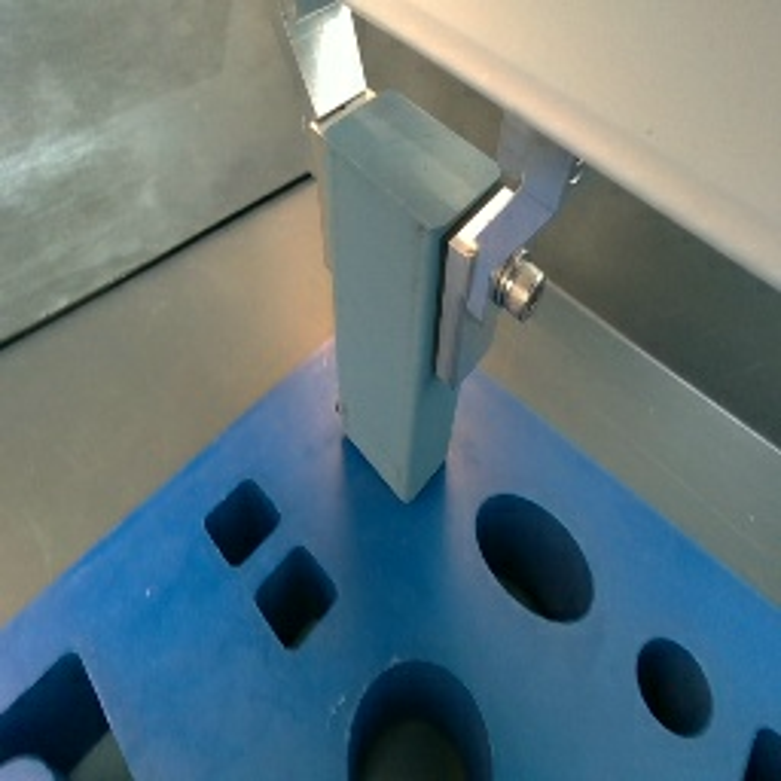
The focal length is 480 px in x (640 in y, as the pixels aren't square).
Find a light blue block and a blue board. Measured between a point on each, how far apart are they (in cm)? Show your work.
Light blue block: pixel (395, 181), depth ≈ 11.0 cm
Blue board: pixel (269, 611), depth ≈ 17.5 cm
Gap across the image ≈ 10.7 cm
Depth gap = 17.5 − 11.0 = 6.5 cm
Distance = √(gap across the image² + depth gap²) = √(10.7² + 6.5²) = 12.5 cm
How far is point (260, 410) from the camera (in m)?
0.210
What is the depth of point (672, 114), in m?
0.066
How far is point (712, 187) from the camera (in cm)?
6.6
